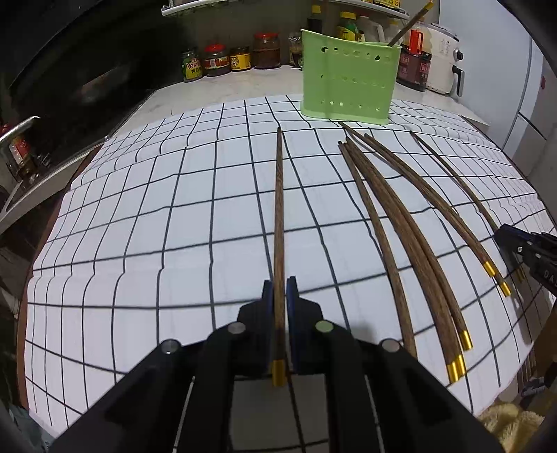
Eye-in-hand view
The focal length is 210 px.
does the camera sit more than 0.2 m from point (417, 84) Yes
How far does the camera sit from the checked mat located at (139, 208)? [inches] About 7.0 in
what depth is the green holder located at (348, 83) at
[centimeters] About 23.0 cm
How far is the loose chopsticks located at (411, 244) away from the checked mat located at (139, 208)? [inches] About 9.6 in
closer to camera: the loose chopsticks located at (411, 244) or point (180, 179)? The loose chopsticks located at (411, 244)
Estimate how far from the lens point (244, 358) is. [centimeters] About 6.7 cm
